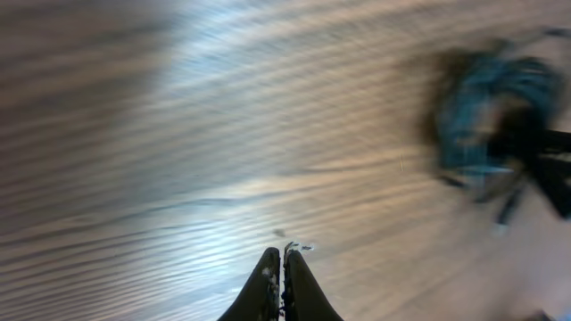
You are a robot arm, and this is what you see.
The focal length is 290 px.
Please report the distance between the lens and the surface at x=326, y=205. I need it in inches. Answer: ~8.2 in
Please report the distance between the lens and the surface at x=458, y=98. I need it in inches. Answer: ~8.7 in
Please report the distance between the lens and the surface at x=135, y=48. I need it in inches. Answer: ~5.1 in
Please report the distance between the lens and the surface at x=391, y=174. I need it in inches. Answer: ~8.8 in
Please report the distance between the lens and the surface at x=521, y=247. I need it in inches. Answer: ~14.3 in
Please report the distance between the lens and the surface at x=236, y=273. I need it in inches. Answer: ~7.9 in
